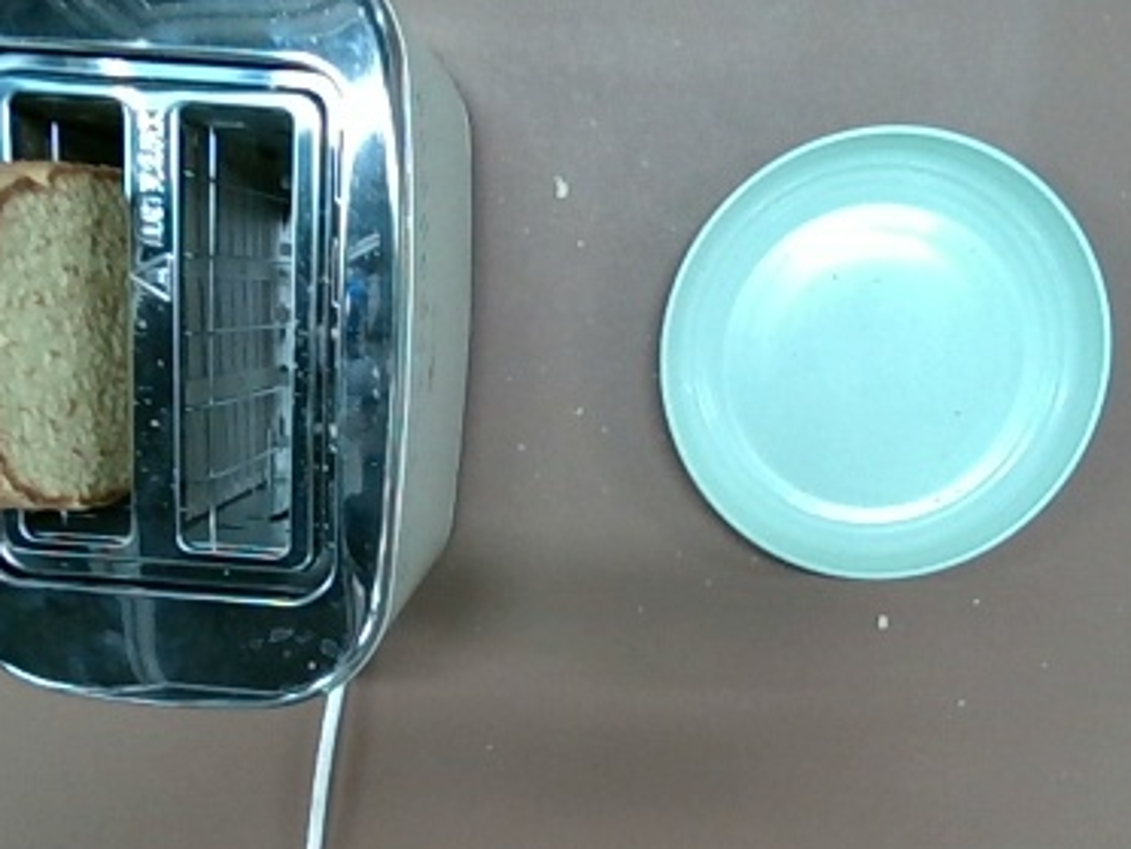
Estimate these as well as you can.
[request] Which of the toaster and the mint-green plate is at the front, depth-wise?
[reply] The toaster
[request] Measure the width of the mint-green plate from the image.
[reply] 20.0 cm
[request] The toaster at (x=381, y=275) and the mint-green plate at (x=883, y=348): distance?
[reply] 26.3 cm
